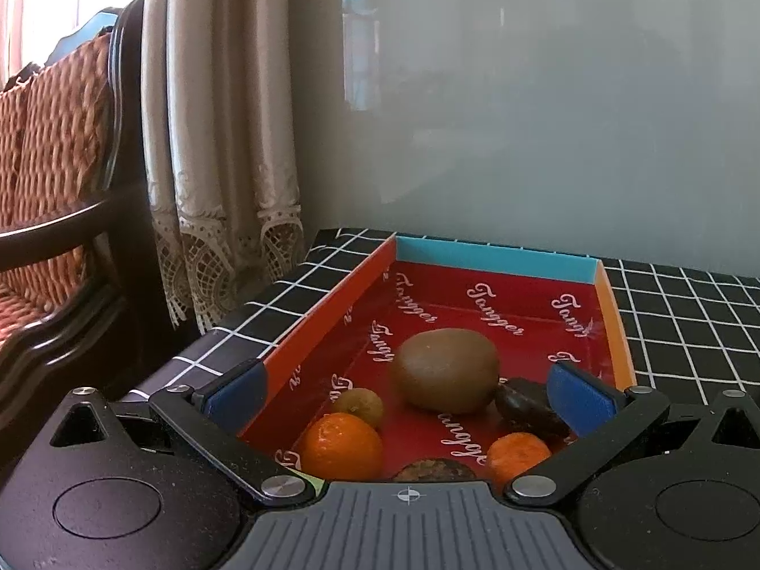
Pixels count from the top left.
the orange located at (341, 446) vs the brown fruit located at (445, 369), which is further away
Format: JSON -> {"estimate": "brown fruit"}
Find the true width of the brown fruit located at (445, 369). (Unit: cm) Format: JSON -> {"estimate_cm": 5.7}
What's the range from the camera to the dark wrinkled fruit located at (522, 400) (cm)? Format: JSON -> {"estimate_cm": 19.1}
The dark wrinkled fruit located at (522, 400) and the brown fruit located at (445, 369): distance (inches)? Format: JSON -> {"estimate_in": 1.7}
